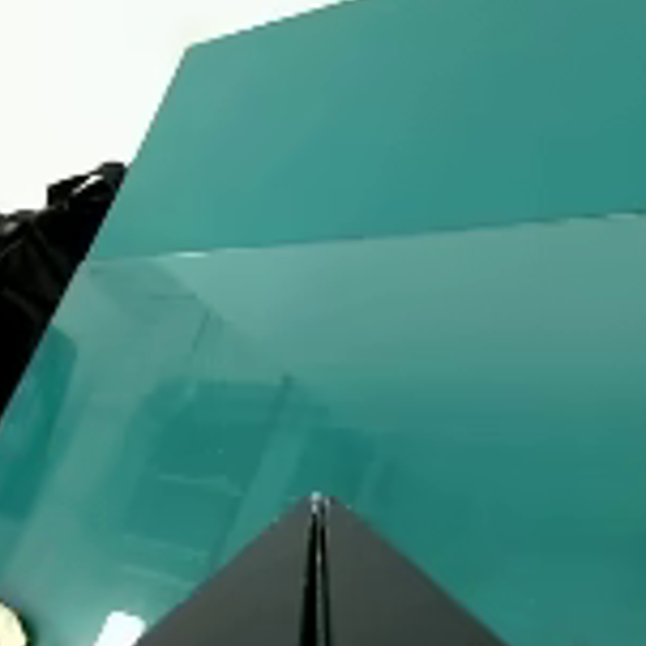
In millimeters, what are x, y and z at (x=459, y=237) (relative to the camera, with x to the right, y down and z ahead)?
(104, -65, 761)

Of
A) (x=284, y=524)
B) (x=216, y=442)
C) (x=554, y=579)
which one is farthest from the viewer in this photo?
(x=216, y=442)

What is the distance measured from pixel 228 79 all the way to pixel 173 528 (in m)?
0.540

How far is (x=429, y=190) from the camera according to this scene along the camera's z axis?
0.810m

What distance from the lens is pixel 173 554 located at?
74.9 centimetres

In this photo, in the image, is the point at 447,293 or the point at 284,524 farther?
the point at 447,293

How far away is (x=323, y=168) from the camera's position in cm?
90.6

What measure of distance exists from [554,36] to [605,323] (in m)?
0.294

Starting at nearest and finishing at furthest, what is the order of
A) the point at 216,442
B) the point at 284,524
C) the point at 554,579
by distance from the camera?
the point at 284,524, the point at 554,579, the point at 216,442

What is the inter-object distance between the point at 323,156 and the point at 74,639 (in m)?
0.477

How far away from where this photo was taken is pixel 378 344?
0.748m

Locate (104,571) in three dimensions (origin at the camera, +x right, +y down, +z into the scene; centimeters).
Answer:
(-17.8, 20.2, 78.2)

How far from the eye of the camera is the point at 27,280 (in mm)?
1430

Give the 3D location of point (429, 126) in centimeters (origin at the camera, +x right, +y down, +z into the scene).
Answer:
(9.0, -16.7, 85.3)

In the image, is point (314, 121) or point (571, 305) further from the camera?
point (314, 121)

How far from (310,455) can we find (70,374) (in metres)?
0.343

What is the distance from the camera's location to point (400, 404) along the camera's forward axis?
70.3cm

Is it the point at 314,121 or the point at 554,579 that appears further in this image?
the point at 314,121

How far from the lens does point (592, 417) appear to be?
61.1 centimetres

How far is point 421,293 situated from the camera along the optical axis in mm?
751

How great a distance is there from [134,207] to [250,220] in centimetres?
19.3

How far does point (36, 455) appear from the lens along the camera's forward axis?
0.920 metres

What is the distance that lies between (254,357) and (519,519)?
297 millimetres
